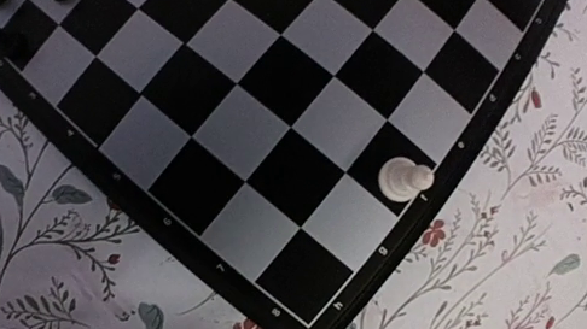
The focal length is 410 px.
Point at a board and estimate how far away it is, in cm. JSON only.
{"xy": [260, 46], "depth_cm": 18.4}
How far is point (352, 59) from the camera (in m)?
0.183
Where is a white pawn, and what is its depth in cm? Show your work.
Location: (402, 178)
Opposite edges: (386, 196), (417, 165)
Apparent size = sqrt((417 - 386)^2 + (196 - 165)^2) = 44 px
Actual size: about 1.9 cm
Depth = focal length * actual size / apparent size = 410 * 1.9 / 44 = 17.7 cm
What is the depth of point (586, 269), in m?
0.191
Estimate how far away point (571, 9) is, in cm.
20.1
